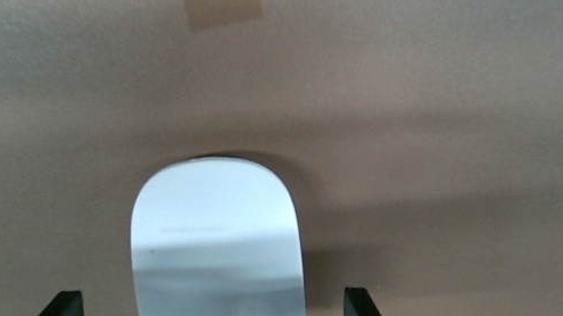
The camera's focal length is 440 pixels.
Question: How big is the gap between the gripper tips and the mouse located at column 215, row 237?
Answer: 0.025 metres

